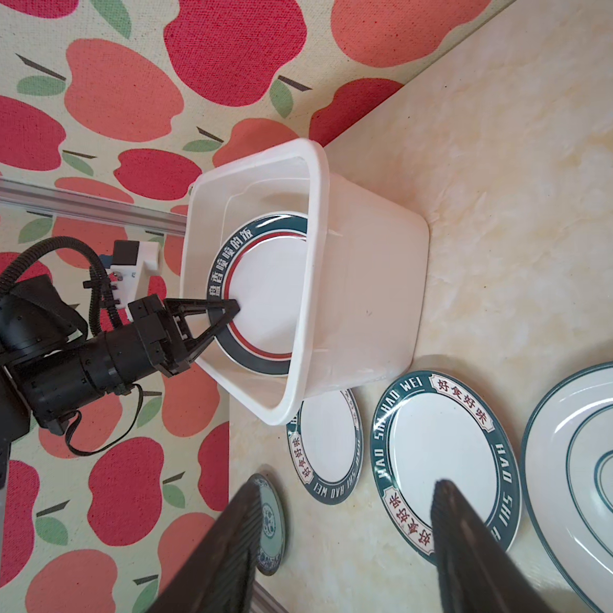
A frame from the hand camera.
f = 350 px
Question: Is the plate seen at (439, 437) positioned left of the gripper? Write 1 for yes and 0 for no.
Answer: 0

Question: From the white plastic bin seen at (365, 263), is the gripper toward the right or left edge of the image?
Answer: Left.

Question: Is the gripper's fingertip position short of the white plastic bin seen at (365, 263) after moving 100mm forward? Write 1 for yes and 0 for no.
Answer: 1

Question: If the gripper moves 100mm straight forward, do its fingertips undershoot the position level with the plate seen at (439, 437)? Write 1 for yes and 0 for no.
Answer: 1

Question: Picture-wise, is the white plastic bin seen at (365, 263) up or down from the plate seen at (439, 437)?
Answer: Up.

